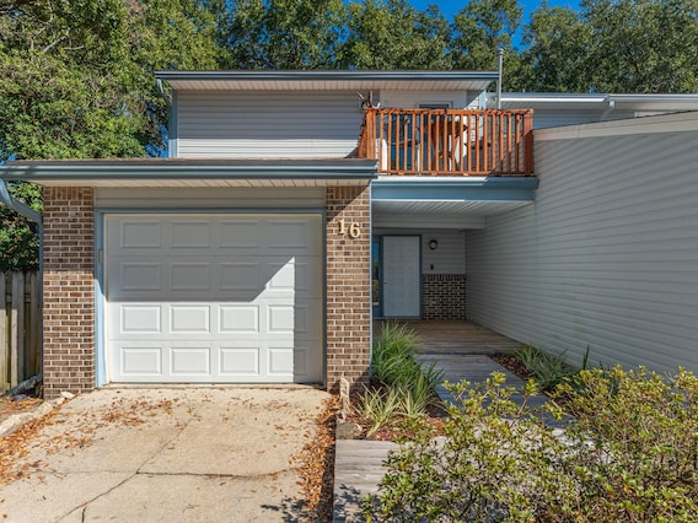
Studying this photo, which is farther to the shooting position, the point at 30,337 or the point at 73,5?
the point at 73,5

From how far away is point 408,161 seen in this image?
7632 millimetres

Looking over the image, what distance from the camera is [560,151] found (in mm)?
6603

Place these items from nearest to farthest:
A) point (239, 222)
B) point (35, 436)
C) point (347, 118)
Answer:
1. point (35, 436)
2. point (239, 222)
3. point (347, 118)

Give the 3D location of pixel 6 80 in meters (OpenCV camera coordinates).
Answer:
(-7.13, -3.78, 8.10)

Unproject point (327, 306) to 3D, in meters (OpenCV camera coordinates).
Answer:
(-0.28, 0.58, 5.13)

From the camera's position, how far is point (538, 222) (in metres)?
7.40

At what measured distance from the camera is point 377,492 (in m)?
2.99

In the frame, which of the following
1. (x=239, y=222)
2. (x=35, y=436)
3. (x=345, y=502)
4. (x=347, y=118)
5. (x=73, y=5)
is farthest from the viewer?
(x=347, y=118)

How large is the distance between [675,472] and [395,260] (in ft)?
30.5

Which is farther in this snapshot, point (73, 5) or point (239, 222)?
point (73, 5)

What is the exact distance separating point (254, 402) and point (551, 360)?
14.6 feet

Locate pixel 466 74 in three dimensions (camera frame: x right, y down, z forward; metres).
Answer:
(2.58, -4.13, 8.88)

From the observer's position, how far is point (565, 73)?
19.0 m

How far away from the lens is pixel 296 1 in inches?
682

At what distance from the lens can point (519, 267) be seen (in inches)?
329

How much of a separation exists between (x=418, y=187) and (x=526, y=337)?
3.72m

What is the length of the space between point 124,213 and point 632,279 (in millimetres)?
6709

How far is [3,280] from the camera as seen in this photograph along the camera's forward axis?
214 inches

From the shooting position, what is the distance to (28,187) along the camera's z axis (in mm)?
8412

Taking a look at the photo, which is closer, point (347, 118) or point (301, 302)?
point (301, 302)

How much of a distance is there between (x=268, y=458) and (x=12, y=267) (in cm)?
851

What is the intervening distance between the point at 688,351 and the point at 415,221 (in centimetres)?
546
